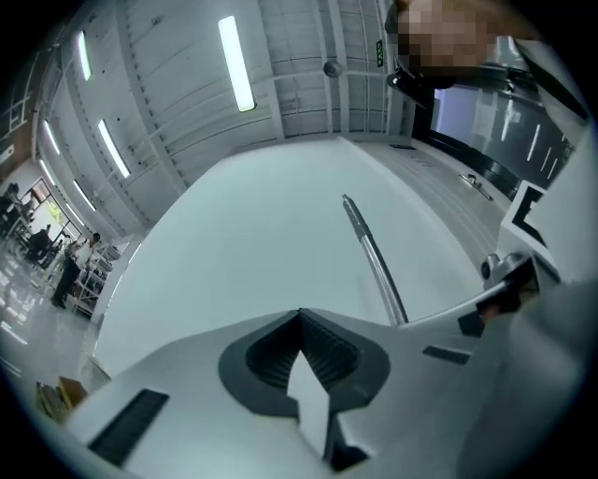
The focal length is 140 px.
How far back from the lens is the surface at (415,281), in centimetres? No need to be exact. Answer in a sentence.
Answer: Looking through the camera, the surface at (415,281) is about 29 centimetres away.
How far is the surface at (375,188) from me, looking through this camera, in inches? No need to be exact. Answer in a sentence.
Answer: The surface at (375,188) has a depth from the camera of 23 inches.
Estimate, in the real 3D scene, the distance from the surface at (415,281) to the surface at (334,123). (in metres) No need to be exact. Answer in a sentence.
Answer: In the real scene, the surface at (415,281) and the surface at (334,123) are separated by 2.42 metres, point to point.
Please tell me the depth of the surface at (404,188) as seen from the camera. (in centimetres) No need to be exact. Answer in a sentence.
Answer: In this image, the depth of the surface at (404,188) is roughly 54 centimetres.
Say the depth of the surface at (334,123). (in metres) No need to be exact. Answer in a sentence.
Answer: In this image, the depth of the surface at (334,123) is roughly 1.77 metres.
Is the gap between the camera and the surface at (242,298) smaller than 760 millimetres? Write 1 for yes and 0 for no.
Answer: 1
